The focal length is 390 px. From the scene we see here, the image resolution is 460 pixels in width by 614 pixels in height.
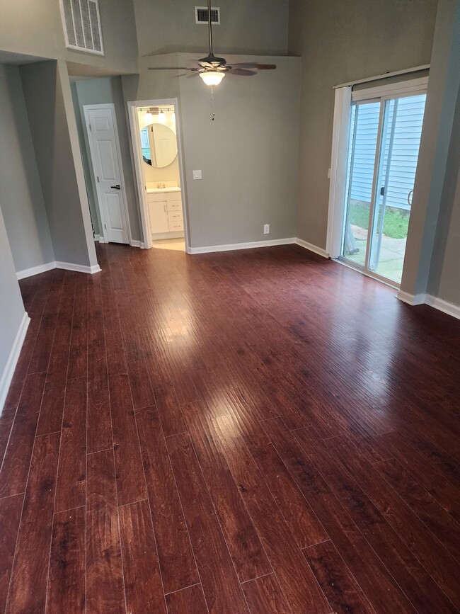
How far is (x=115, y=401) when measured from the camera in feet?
8.79

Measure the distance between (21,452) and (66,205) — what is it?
3.82 metres

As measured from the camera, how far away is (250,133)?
19.3ft

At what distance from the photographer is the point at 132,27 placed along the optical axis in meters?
5.22

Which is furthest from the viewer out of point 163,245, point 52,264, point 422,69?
point 163,245

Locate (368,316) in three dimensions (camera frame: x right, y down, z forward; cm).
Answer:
(138, 9, 386)

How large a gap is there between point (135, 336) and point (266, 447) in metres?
1.81

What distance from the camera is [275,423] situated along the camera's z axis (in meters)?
2.43

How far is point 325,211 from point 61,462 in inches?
187

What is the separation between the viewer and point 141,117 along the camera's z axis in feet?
22.9

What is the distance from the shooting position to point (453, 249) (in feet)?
12.1

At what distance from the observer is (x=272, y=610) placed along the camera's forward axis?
146 centimetres

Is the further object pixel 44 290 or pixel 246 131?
pixel 246 131

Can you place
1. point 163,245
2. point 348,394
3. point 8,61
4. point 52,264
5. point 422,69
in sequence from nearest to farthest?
point 348,394 < point 422,69 < point 8,61 < point 52,264 < point 163,245

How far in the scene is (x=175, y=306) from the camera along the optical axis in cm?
427

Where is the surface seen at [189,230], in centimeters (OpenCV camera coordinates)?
(-64, -121, 613)

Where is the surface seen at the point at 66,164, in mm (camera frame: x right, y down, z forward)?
(-2090, -1815, 4953)

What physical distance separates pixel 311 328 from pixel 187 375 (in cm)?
134

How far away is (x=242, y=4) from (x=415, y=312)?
196 inches

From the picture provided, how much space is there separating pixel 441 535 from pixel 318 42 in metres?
5.74

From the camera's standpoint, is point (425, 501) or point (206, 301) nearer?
point (425, 501)

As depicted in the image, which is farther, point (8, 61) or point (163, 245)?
point (163, 245)

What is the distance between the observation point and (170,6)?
5328 mm
